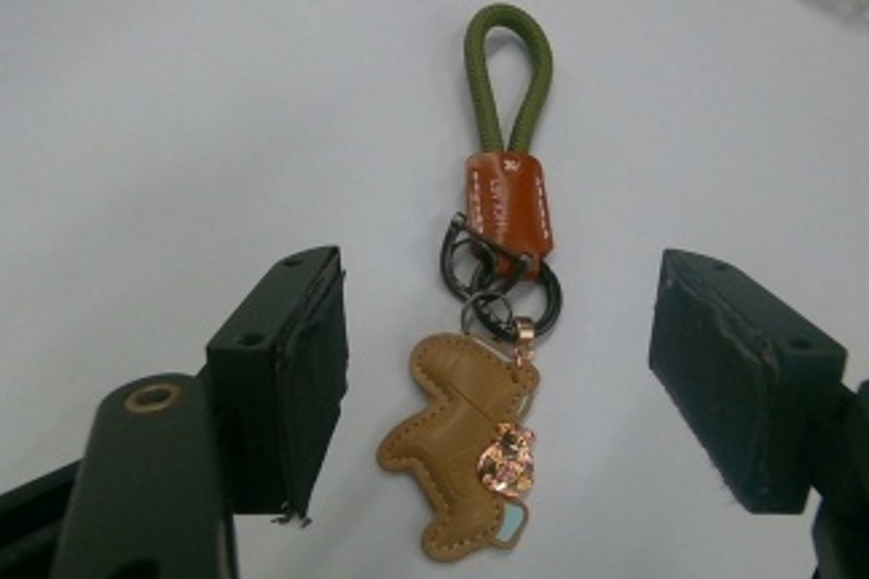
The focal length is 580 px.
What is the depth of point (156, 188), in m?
0.172
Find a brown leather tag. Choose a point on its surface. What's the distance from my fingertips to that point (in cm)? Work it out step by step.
Where the fingertips would meet: pixel (489, 275), depth ≈ 10.8 cm
Brown leather tag: pixel (508, 213), depth ≈ 17.4 cm
Ahead = object depth - fingertip depth = 17.4 - 10.8 = 6.6 cm
Right of the fingertips ≈ 0.8 cm
Down from the fingertips ≈ -2.2 cm
Straight-line distance = sqrt(ahead^2 + right^2 + down^2) = sqrt(6.6^2 + 0.8^2 + (-2.2)^2) = 7.0 cm
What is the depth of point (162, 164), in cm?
17.6
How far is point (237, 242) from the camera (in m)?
0.170
